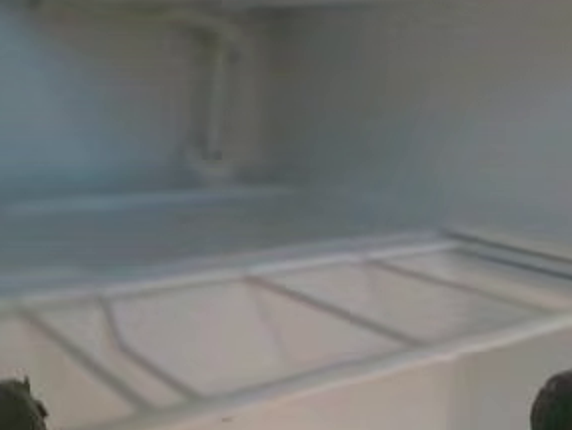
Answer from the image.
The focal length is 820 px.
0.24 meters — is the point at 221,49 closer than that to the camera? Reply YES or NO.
NO
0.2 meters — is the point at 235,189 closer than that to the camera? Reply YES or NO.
NO
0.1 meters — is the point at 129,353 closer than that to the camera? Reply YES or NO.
NO
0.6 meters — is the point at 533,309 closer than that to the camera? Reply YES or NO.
YES
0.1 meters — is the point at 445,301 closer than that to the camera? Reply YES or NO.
NO
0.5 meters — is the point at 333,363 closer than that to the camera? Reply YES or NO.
YES
